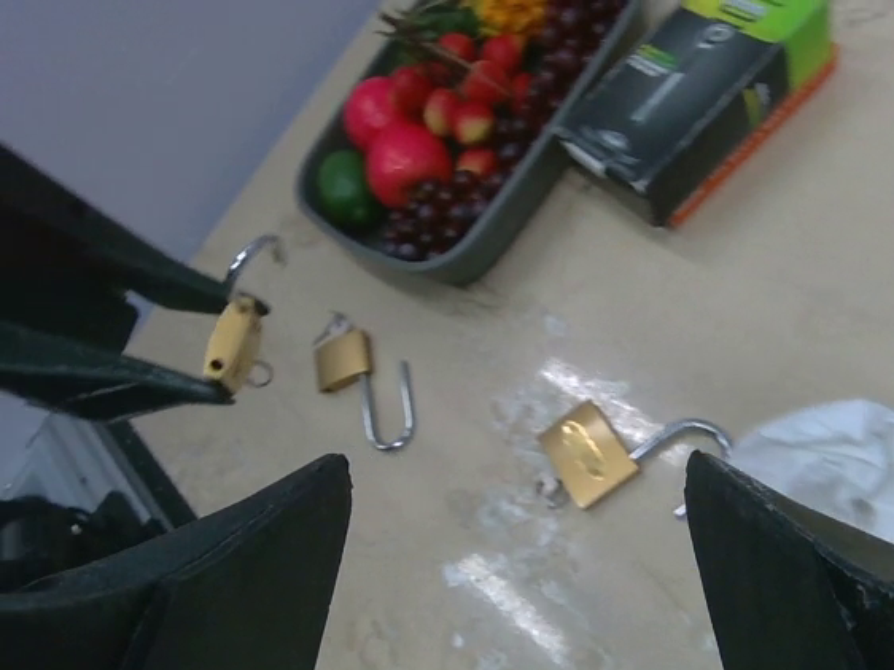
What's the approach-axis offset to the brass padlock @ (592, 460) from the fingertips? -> approx. 16.4cm
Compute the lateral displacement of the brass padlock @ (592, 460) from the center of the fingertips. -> right: 5.1cm
